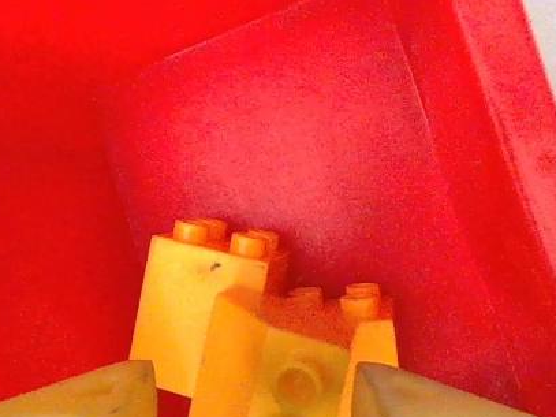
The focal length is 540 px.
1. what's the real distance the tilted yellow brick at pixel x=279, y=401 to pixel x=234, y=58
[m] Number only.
0.104
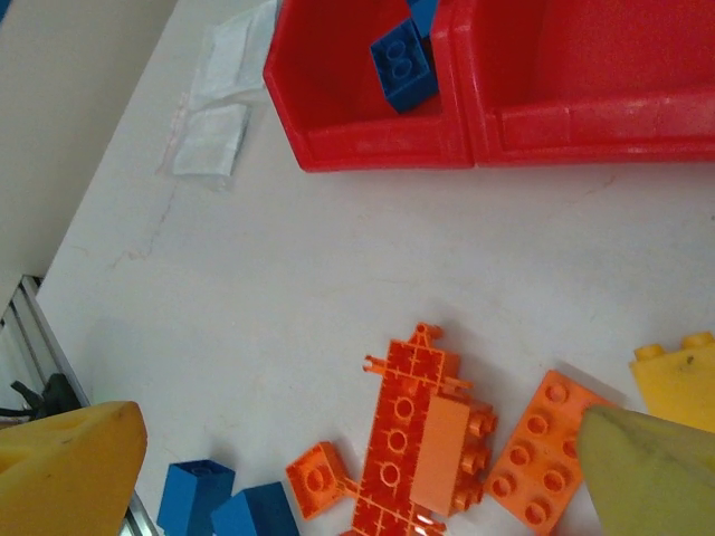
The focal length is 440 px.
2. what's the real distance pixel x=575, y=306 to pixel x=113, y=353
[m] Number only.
0.411
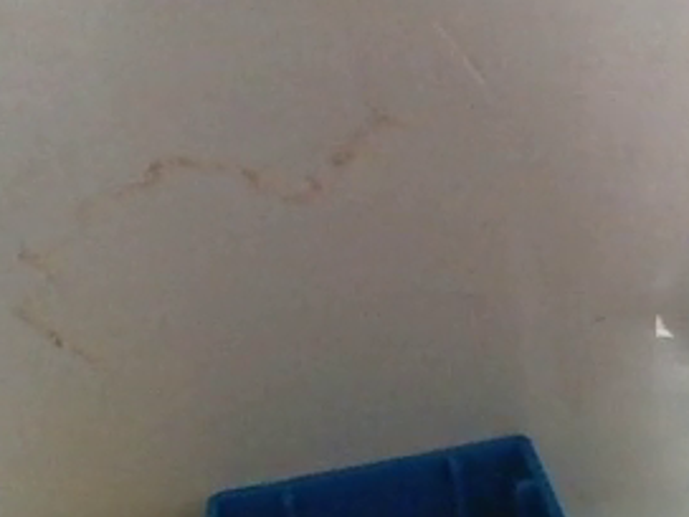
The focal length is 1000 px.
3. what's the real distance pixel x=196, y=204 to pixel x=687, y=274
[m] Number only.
0.046
